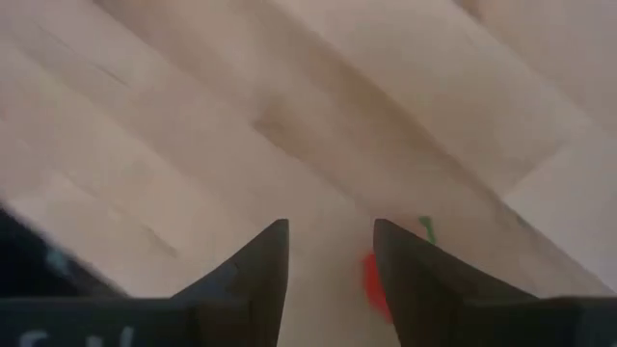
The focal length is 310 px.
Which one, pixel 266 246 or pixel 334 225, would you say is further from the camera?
pixel 334 225

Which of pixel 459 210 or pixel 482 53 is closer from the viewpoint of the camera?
pixel 482 53

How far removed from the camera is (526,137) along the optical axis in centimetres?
13.1

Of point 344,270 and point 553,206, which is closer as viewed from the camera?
point 553,206

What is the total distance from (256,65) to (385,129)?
65 millimetres

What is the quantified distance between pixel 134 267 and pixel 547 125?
0.233m

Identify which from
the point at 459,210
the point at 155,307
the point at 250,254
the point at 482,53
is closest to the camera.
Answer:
the point at 155,307

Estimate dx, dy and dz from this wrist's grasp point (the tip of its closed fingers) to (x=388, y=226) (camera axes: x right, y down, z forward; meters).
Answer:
(0.015, -0.003, -0.010)

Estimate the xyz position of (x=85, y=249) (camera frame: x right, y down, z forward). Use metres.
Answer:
(-0.142, 0.047, 0.199)

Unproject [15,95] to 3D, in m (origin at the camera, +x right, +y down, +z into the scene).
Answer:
(-0.161, -0.044, 0.172)

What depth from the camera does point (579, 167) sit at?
131 millimetres

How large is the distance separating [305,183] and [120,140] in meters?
0.104

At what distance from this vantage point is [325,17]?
131mm

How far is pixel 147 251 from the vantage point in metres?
0.190

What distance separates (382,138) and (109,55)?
140mm

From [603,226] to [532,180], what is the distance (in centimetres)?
3.8

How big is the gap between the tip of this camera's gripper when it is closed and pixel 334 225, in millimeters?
52

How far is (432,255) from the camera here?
76mm

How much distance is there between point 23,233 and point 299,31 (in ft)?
0.728

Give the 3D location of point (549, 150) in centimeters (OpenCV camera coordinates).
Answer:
(10.3, -1.0, 13.1)

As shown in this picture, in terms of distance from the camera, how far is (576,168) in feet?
0.431

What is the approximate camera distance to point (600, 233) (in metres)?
0.138

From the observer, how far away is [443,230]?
151mm

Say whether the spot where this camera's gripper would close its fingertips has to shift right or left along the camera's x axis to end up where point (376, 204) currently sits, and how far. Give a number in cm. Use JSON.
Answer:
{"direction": "right", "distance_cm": 2.4}

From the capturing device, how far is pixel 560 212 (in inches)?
5.44

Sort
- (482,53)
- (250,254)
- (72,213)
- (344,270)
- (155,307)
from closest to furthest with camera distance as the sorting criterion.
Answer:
(155,307)
(250,254)
(482,53)
(344,270)
(72,213)

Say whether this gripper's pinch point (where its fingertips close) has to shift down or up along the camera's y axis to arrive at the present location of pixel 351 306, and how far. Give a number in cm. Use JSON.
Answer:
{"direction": "down", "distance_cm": 5.5}
